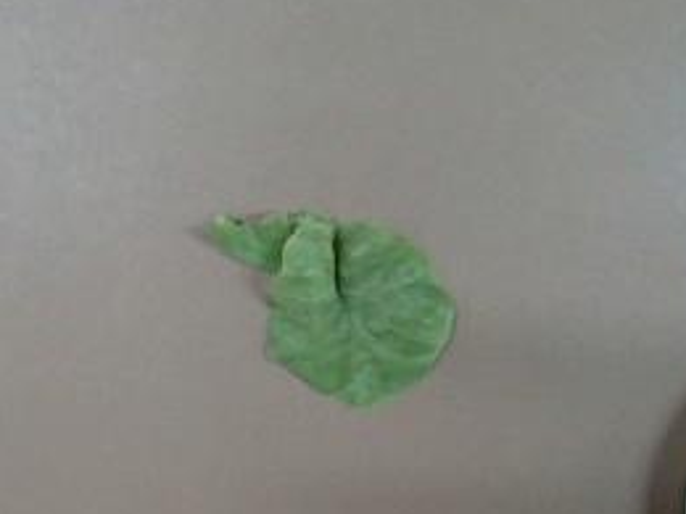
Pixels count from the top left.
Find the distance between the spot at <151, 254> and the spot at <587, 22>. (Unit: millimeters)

274 millimeters.

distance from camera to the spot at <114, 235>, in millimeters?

588 millimeters.

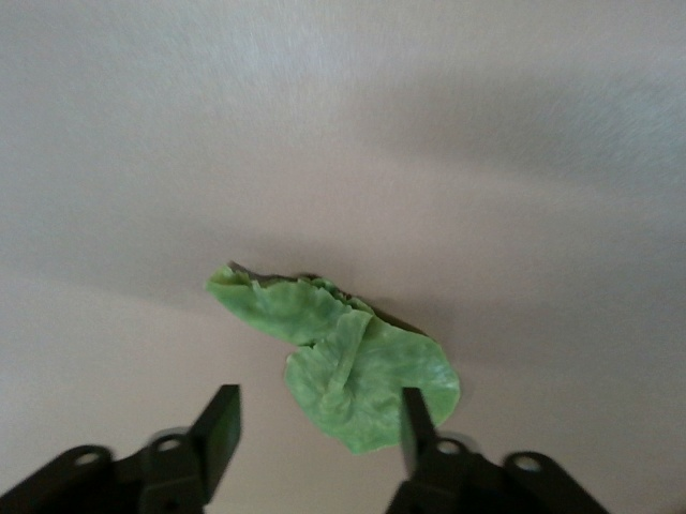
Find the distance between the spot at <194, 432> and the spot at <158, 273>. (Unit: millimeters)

133 millimeters.

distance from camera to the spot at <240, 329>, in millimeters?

237 millimeters.

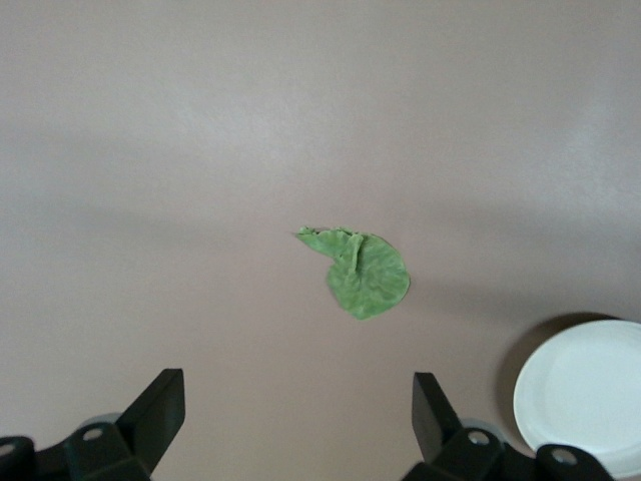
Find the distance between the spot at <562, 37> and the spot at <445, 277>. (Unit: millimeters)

285 millimeters.

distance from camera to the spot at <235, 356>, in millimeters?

525 millimeters.

